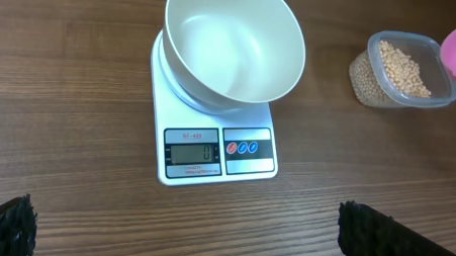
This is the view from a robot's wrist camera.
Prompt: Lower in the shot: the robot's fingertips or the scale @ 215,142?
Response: the robot's fingertips

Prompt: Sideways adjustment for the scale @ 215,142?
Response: right 2.4 cm

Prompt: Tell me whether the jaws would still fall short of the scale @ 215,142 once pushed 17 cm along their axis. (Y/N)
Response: Y

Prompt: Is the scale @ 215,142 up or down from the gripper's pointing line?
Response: down

